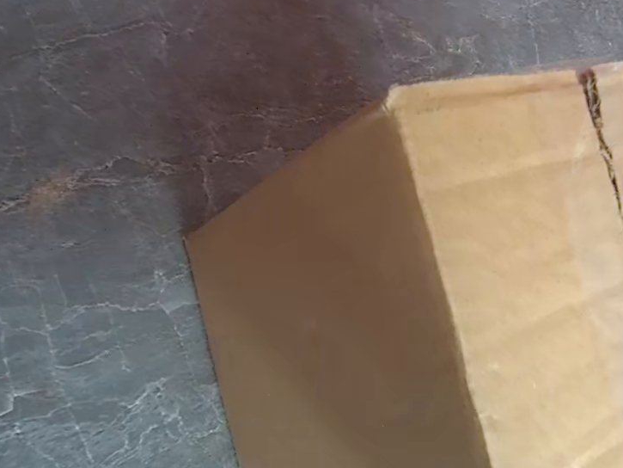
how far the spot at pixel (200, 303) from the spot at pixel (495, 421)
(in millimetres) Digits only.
163

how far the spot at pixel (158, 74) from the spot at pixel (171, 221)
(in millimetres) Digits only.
64

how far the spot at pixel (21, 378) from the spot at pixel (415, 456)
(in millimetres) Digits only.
160

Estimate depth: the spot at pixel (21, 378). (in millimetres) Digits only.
236

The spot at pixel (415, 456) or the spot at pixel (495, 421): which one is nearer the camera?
spot at pixel (495, 421)

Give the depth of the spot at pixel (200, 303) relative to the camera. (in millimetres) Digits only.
261

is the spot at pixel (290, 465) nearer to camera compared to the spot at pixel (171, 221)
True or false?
true

